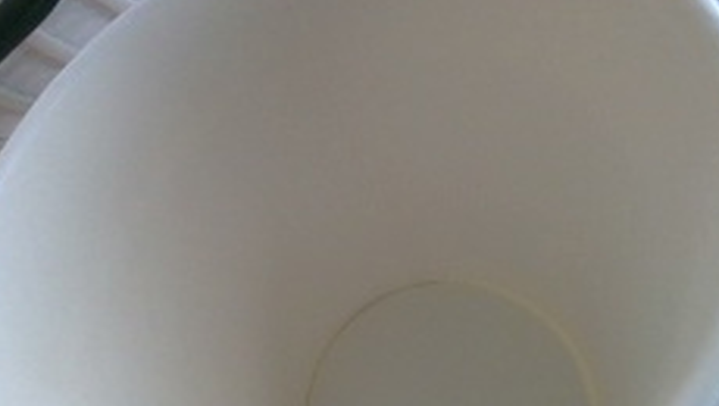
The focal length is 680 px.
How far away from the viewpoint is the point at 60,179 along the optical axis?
81mm

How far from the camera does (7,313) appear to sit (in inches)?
2.76

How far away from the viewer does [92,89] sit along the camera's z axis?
0.08m

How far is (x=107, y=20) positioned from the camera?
0.12 m

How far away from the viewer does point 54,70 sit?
12.5 centimetres

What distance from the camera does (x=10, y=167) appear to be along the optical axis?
0.254ft

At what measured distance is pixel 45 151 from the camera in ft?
0.26

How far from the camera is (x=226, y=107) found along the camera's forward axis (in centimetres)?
9.2
